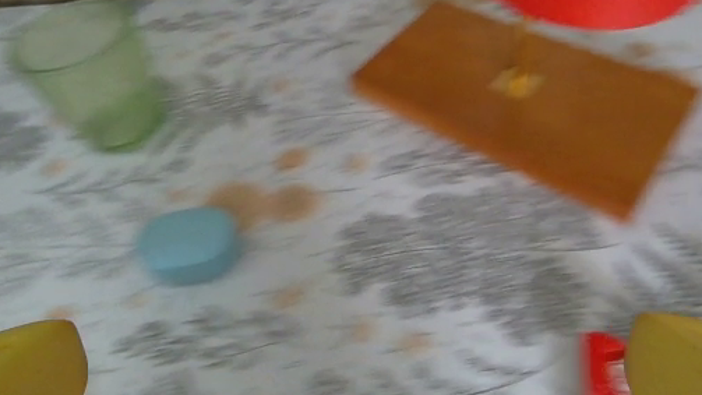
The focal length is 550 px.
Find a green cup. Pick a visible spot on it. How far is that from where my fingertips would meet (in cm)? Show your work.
Where the fingertips would meet: at (355, 345), depth ~ 9.3 cm
Green cup: at (88, 71), depth ~ 34.4 cm
Ahead = object depth - fingertip depth = 34.4 - 9.3 = 25.1 cm
Right of the fingertips ~ -16.6 cm
Down from the fingertips ~ -7.7 cm
Distance = sqrt(ahead**2 + right**2 + down**2) = sqrt(25.1**2 + (-16.6)**2 + (-7.7)**2) = 31.1 cm
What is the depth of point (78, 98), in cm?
35.5
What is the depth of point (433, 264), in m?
0.314
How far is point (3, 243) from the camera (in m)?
0.364
